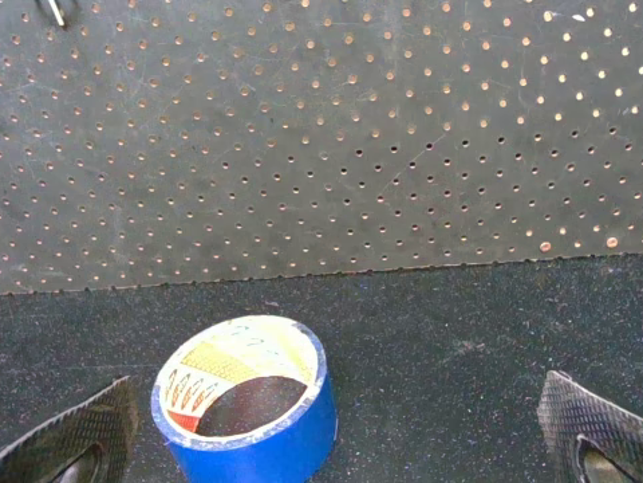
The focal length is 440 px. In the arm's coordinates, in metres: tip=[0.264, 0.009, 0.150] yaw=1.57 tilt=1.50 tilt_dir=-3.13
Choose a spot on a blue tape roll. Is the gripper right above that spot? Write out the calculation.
Blue tape roll: pixel (277, 454)
Where the gripper would land: below the image
Gap right in the image ≈ -0.043 m
Gap up in the image ≈ 0.053 m
Image right, in the arm's axes = (cos(yaw), sin(yaw)) = (cos(1.57), sin(1.57)) = (0.001, 1.000)
Image up, in the arm's axes = (-sin(yaw), cos(yaw)) = (-1.000, 0.001)
Move = gap right × image right + gap up × image up = -0.043 × (0.001, 1.000) + 0.053 × (-1.000, 0.001) = (-0.053, -0.043) m
Goal = tip + move = (0.264, 0.009) + (-0.053, -0.043) = (0.211, -0.034) m
Length of the move = √((-0.053)² + (-0.043)²) = 0.068 m
Lined up (within 0.02 m)? 0.068 ≥ 0.02, so no
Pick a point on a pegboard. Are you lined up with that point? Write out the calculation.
Pegboard: pixel (173, 141)
Where the gripper would land: below the image
Gap right in the image ≈ -0.133 m
Gap up in the image ≈ 0.249 m
Image right, in the arm's axes = (cos(yaw), sin(yaw)) = (cos(1.57), sin(1.57)) = (0.001, 1.000)
Image up, in the arm's axes = (-sin(yaw), cos(yaw)) = (-1.000, 0.001)
Move = gap right × image right + gap up × image up = -0.133 × (0.001, 1.000) + 0.249 × (-1.000, 0.001) = (-0.249, -0.133) m
Goal = tip + move = (0.264, 0.009) + (-0.249, -0.133) = (0.015, -0.124) m
Length of the move = √((-0.249)² + (-0.133)²) = 0.282 m
Lined up (within 0.02 m)? 0.282 ≥ 0.02, so no
